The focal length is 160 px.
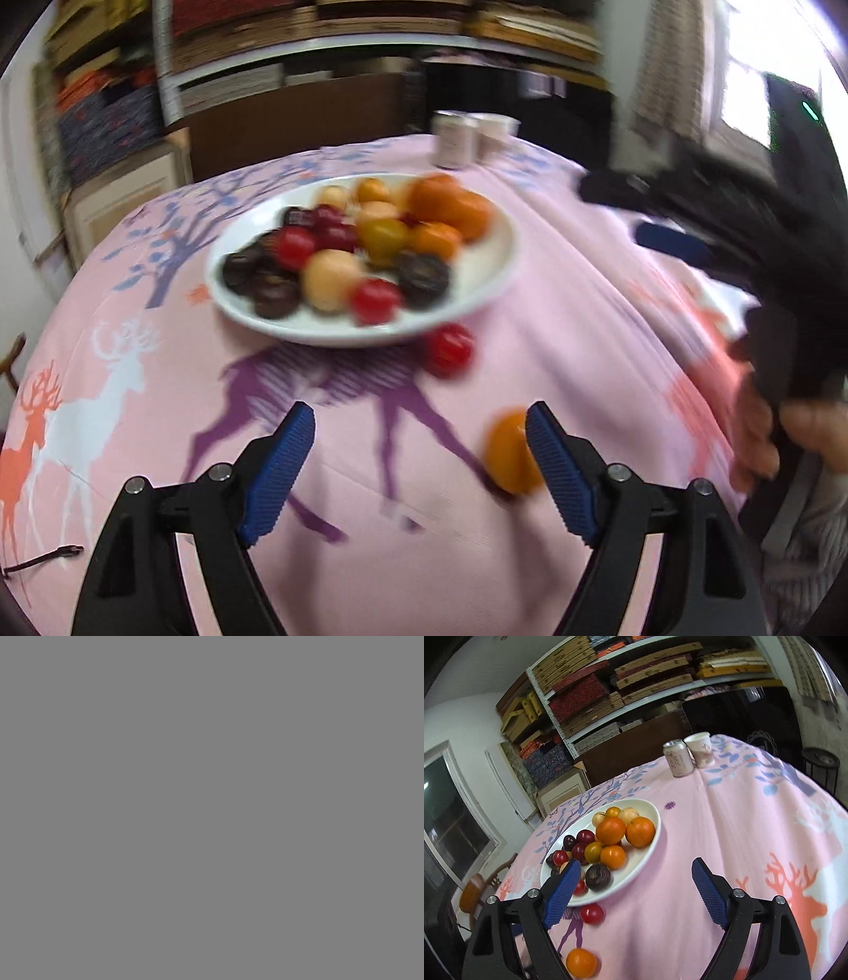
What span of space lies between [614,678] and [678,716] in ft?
2.19

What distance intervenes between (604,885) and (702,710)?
1089 mm

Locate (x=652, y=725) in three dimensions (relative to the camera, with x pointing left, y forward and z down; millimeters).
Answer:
(-107, 1012, -639)

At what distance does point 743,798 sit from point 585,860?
290mm

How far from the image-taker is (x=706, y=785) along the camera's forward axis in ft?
1.06

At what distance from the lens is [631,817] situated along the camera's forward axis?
30.0 cm

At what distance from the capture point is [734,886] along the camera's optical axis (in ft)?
0.46

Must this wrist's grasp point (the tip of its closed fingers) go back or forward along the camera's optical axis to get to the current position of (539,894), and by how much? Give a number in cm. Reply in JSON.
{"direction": "back", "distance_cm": 6.4}

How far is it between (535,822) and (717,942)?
5.575 feet

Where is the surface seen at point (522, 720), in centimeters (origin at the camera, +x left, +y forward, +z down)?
(107.2, 105.2, -90.5)

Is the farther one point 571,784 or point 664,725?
point 571,784

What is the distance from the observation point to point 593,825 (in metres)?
0.36

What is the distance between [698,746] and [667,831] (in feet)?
0.80

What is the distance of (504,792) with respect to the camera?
3.661 feet

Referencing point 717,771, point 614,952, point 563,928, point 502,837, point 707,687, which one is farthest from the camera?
point 502,837

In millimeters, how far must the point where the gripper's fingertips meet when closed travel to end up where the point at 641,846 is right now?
115

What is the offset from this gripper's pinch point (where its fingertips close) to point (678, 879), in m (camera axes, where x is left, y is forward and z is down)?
(-0.050, 0.059, 0.042)

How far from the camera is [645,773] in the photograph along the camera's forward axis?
540 millimetres

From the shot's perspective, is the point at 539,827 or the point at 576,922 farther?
the point at 539,827

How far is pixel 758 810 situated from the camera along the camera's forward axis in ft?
0.62

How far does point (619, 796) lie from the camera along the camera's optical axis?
1.571 feet

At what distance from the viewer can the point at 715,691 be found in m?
0.83

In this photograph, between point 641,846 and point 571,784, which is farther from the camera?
point 571,784

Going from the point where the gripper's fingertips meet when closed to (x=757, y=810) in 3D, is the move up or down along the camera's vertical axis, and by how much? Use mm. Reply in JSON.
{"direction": "up", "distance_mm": 45}

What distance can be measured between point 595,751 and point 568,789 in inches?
15.78

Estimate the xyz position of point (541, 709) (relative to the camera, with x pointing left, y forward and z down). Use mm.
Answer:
(858, 1031, -958)

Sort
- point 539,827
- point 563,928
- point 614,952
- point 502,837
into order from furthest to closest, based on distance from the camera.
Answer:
point 502,837, point 539,827, point 563,928, point 614,952
